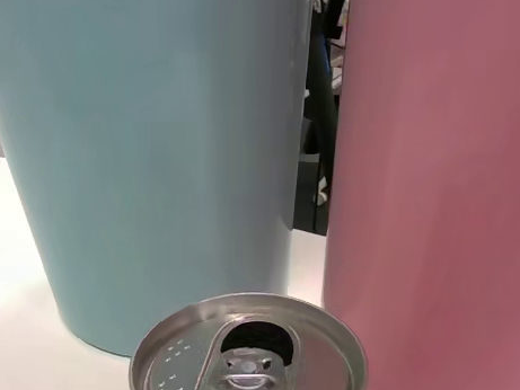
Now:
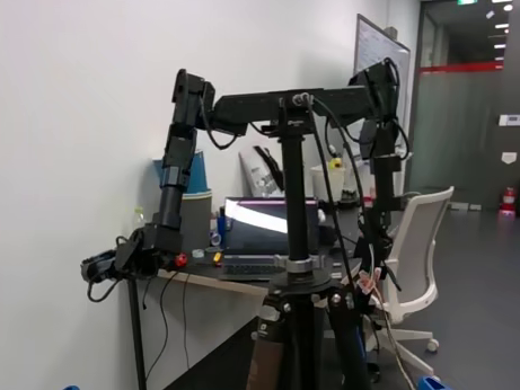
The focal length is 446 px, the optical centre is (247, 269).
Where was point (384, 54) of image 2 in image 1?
out of view
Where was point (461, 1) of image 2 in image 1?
out of view
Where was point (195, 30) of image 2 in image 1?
out of view
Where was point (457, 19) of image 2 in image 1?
out of view
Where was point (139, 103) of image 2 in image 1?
out of view
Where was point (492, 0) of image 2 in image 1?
out of view
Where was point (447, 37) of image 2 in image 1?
out of view
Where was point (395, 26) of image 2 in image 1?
out of view
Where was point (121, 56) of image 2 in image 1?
out of view
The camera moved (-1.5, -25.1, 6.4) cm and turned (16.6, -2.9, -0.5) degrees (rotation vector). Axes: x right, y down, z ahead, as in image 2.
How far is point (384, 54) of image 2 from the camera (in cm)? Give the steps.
Match in image 1: out of view, so can't triangulate
Estimated depth: about 337.6 cm
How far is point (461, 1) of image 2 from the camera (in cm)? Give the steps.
Match in image 1: out of view, so can't triangulate
Estimated depth: about 549.1 cm
